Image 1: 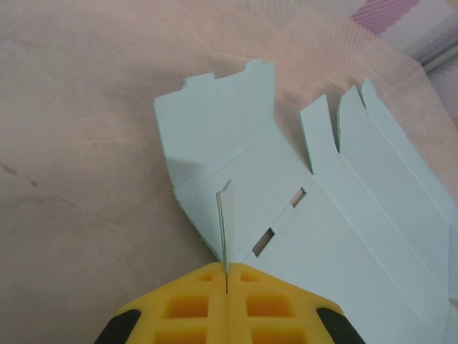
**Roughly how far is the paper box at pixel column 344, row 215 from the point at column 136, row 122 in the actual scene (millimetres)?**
144 millimeters

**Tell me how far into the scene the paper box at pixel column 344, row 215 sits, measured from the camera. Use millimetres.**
188 millimeters

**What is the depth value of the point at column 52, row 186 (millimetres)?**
102 millimeters

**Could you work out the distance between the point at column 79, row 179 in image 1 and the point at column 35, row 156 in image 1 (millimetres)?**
17 millimeters

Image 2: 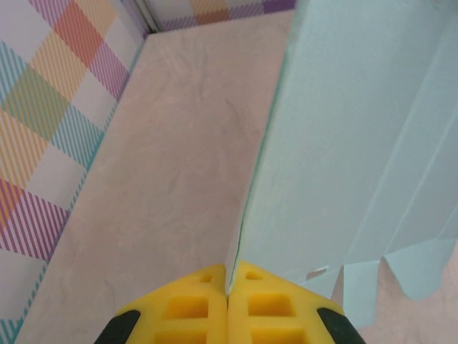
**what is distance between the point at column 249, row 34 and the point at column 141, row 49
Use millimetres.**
287 millimeters

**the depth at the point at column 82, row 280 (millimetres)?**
411 millimeters

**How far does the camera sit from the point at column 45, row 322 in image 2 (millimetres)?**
394 millimeters

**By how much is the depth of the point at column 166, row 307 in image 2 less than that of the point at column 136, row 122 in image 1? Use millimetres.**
67 millimeters

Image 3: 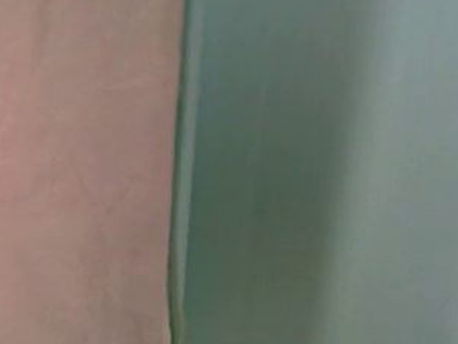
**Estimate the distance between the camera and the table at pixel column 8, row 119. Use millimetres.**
262 millimeters

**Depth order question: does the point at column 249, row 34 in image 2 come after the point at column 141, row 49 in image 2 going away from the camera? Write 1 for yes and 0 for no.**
0

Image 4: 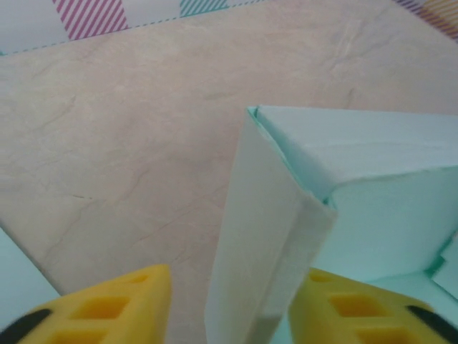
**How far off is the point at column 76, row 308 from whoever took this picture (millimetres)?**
64 millimeters

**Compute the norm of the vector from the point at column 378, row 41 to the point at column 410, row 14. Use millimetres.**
119 millimeters

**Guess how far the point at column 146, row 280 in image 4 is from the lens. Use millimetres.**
78 millimeters

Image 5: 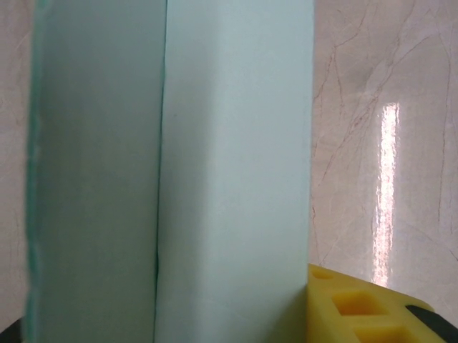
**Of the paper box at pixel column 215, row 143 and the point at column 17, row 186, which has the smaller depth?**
the paper box at pixel column 215, row 143

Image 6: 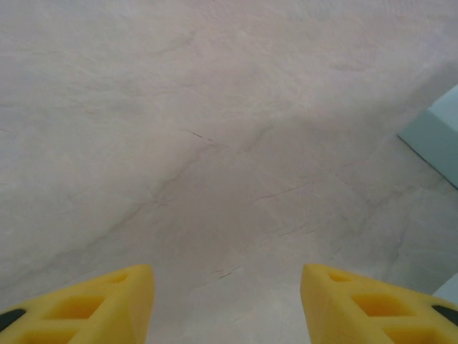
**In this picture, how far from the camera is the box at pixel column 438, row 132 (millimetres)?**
242 millimeters

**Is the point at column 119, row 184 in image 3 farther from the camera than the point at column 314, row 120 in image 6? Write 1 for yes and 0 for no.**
0

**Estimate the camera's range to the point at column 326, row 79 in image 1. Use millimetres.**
266 millimeters

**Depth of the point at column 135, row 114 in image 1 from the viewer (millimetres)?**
134 millimeters

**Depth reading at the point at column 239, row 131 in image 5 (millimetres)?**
63 millimeters

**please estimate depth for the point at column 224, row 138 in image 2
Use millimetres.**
465 millimeters

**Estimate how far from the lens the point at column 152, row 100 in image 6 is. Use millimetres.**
251 millimeters

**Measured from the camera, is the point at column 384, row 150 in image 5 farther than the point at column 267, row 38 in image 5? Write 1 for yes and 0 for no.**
1

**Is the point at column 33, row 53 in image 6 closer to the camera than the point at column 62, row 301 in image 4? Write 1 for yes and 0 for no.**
0

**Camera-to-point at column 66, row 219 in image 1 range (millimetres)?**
100 millimeters

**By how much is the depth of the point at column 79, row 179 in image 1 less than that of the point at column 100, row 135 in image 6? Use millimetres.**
118 millimeters

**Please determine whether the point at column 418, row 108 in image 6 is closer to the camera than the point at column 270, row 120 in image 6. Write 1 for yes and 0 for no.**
0

